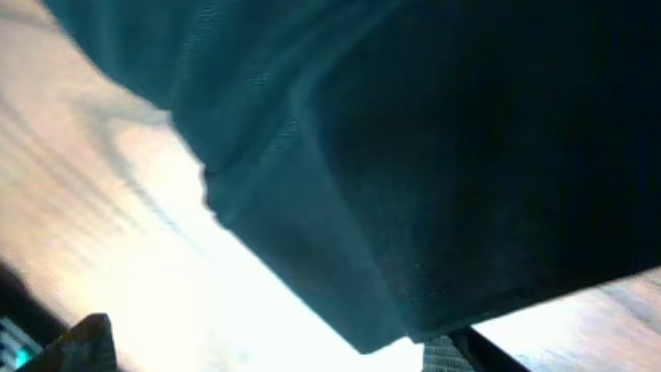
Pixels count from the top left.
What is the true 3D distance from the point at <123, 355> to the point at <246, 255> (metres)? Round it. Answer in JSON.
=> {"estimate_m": 0.14}
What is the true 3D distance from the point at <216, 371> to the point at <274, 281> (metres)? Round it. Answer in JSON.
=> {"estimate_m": 0.08}
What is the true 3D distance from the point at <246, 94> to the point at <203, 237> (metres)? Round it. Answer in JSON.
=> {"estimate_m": 0.12}
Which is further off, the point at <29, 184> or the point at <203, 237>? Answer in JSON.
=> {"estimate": "point at <29, 184>"}
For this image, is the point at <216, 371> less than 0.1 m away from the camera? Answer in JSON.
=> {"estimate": false}
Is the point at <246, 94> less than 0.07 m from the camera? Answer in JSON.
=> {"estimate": false}
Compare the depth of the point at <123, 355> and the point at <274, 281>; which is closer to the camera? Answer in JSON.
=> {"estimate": "point at <274, 281>"}
